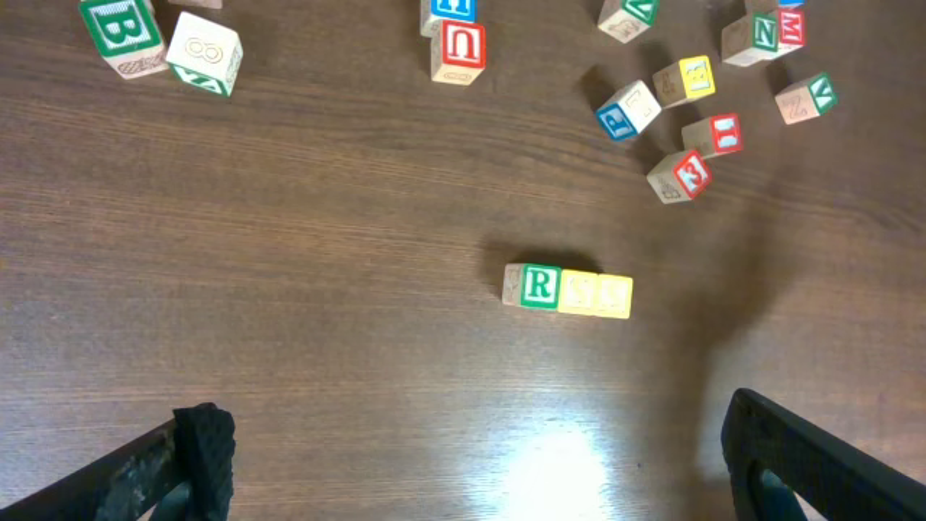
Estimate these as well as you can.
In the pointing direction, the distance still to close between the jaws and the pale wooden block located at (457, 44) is 26.9 centimeters.
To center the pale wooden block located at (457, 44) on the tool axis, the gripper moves 0.3 centimeters to the left and 6.5 centimeters up.
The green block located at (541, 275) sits 23.9 centimeters from the gripper's fingertips.
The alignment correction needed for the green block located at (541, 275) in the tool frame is 5.5 centimeters to the right and 8.0 centimeters down.
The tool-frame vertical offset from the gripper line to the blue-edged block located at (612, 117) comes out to 1.2 centimeters up.
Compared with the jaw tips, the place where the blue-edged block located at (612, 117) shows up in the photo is higher.
